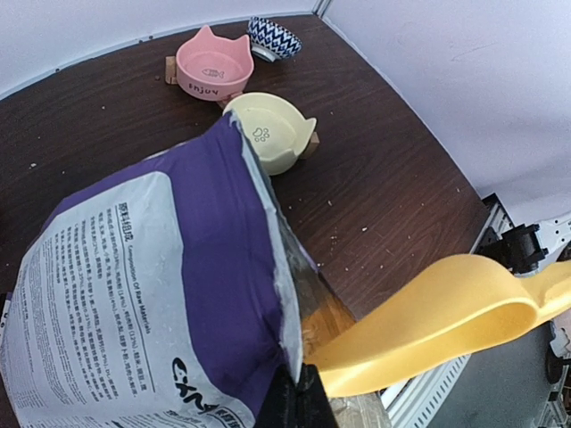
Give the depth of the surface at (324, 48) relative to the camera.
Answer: roughly 0.628 m
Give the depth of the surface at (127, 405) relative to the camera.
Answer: roughly 0.111 m
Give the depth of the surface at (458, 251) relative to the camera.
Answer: roughly 0.528 m
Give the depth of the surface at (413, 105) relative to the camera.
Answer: roughly 0.709 m
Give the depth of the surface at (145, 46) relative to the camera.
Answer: roughly 0.449 m
